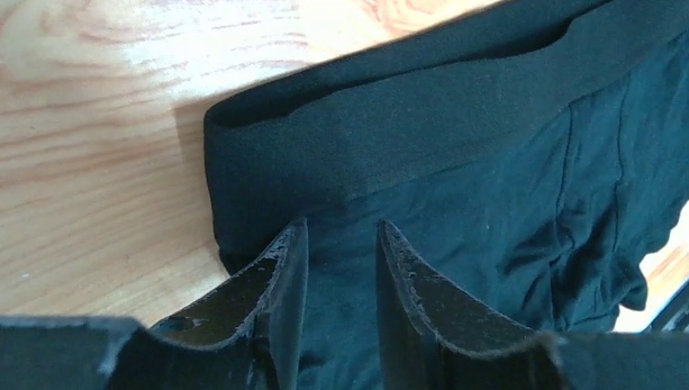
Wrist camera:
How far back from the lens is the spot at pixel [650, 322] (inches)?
17.6
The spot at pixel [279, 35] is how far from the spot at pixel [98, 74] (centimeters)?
4.4
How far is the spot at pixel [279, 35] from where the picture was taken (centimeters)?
12.3
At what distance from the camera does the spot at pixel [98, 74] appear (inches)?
4.1
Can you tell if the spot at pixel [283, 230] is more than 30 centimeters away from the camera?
nope
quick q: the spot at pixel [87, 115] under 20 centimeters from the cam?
yep
